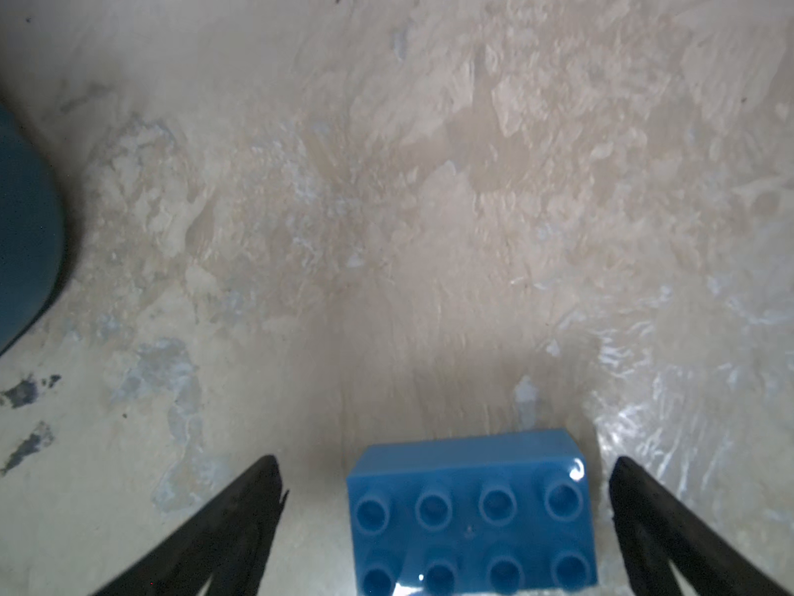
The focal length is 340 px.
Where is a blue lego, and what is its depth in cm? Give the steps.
Location: (469, 514)
Edges: (352, 528), (590, 507)
Size in pixels = sqrt((590 - 352)^2 + (528 - 507)^2) = 239 px
Physical size: about 6.3 cm
Depth = focal length * physical size / size in pixels = 340 * 6.3 / 239 = 9.0 cm
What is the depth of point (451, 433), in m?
0.11
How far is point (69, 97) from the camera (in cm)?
11.9
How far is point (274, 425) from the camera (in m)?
0.11
